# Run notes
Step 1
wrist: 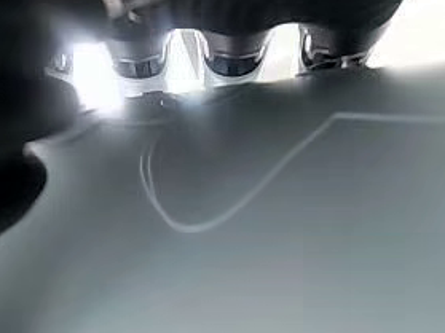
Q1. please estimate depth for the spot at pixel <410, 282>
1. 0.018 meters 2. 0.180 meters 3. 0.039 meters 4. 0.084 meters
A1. 4.

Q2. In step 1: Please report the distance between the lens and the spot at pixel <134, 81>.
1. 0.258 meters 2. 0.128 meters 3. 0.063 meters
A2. 2.

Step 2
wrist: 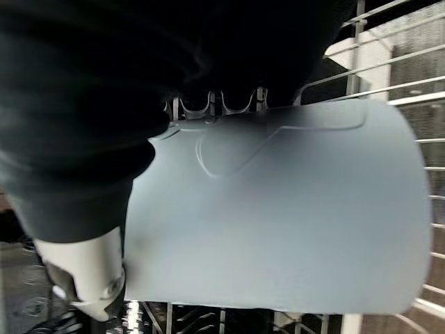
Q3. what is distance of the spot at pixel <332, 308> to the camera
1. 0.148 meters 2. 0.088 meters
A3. 2.

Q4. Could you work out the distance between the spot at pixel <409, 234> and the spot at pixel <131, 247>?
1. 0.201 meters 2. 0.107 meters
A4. 2.

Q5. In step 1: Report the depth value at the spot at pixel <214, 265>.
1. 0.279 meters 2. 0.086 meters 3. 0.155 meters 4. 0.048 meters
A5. 2.

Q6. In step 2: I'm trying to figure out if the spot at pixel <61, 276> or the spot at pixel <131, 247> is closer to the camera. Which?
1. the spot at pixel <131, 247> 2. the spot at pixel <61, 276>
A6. 2.

